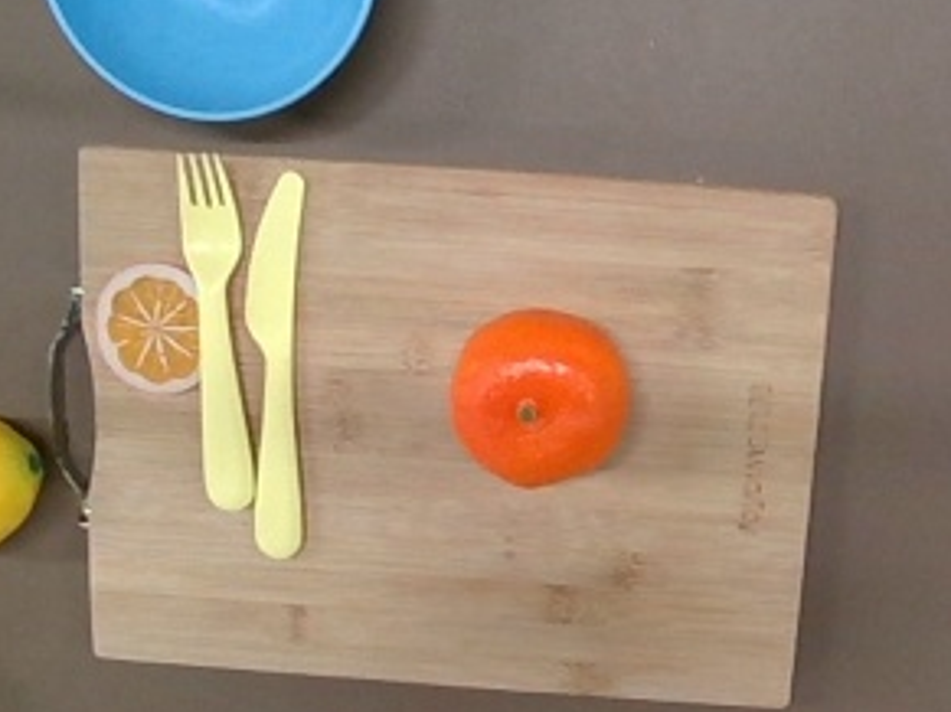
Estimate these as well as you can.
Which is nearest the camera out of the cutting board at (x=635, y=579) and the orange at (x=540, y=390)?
The orange
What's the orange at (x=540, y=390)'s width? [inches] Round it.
About 3 inches
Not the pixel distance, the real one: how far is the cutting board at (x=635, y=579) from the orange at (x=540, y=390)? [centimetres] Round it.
About 12 centimetres
